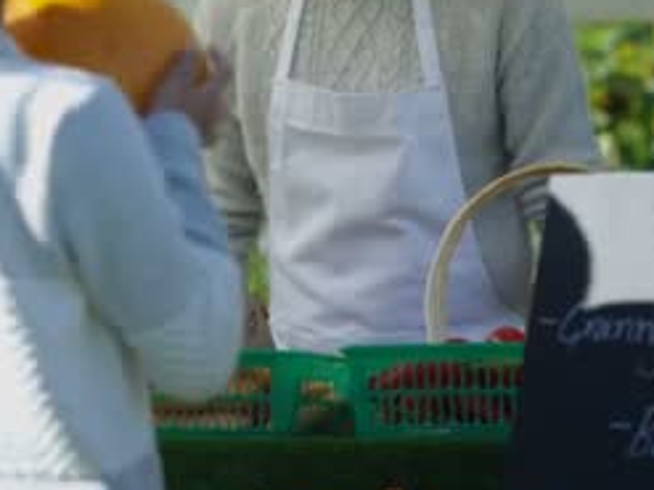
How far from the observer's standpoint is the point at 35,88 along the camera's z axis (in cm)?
466

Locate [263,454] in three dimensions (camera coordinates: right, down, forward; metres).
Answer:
(-0.08, 0.27, 6.82)

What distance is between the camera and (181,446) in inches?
271

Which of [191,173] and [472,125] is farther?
[472,125]

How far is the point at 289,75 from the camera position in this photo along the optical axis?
875 centimetres

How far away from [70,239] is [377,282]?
150 inches

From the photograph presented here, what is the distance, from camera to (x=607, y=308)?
5958mm

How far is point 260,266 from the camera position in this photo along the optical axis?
44.3 ft

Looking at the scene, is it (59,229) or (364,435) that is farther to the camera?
(364,435)

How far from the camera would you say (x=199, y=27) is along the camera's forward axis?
920 centimetres

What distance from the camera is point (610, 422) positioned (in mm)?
5875

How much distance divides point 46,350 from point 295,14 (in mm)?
4166

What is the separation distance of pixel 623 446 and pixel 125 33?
3.34 feet

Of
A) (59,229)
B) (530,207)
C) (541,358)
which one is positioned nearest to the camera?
(59,229)

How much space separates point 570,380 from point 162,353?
1.31 metres

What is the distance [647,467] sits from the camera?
578 cm

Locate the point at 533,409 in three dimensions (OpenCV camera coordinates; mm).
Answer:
(234, 186, 5996)

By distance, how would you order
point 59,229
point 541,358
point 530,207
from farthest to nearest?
point 530,207 > point 541,358 > point 59,229

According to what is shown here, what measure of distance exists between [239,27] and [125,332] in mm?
4241

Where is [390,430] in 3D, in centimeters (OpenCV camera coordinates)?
(8, 23, 660)

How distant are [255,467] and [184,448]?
104 mm

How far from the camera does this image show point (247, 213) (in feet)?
30.0

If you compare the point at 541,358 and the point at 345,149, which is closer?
the point at 541,358
